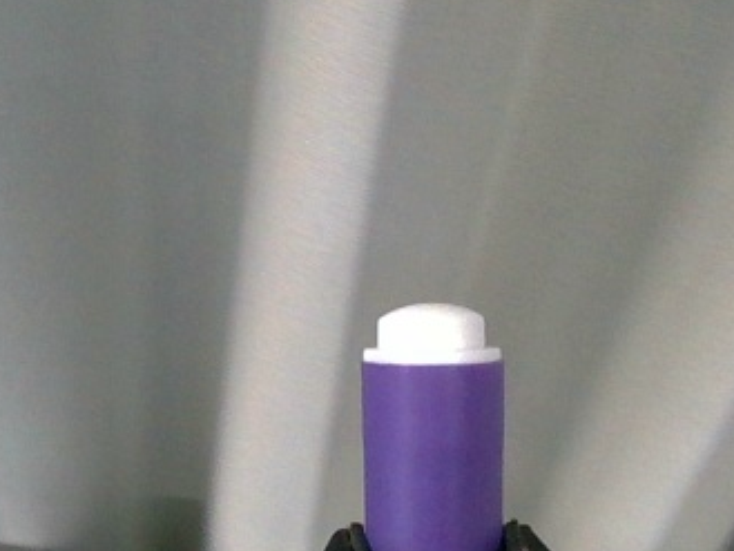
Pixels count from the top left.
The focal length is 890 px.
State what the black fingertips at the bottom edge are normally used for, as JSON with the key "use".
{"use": "gripping and holding objects"}
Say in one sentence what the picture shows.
A purple cylindrical object with a rounded white top stands upright between two black gripper tips, in front of a pale grey backdrop.
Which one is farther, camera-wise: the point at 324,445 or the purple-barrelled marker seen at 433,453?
The point at 324,445.
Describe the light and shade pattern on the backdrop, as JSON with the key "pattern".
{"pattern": "broad, soft light and dark bands running up and down or at a slant"}
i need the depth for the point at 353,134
Around 11.1 in.
